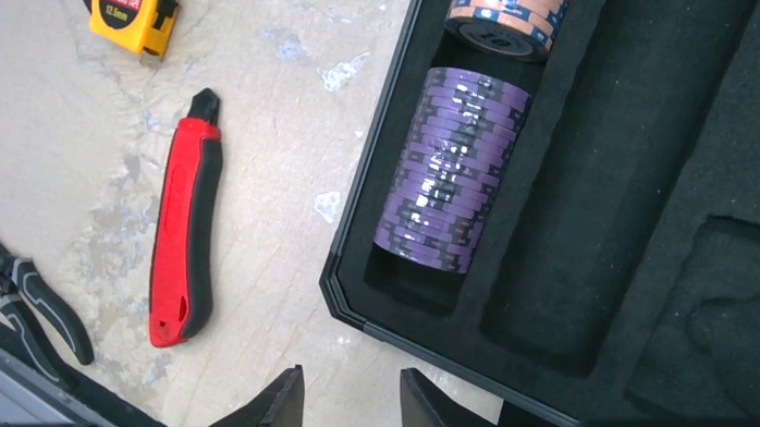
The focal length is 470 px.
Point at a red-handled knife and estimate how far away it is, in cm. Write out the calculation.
Location: (179, 287)
Edge pixels: (177, 342), (195, 96)
Apparent span = √((195 - 177)² + (342 - 96)²) = 247 px
Actual span ≈ 15.2 cm
Depth = focal length · actual span / apparent span = 470 · 15.2 / 247 = 28.9 cm
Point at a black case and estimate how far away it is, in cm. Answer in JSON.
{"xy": [624, 310], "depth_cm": 15.7}
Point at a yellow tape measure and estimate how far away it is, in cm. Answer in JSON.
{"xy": [131, 14], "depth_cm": 28.9}
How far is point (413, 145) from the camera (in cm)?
17.2
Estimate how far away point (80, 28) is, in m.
0.339
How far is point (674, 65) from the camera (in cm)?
16.5
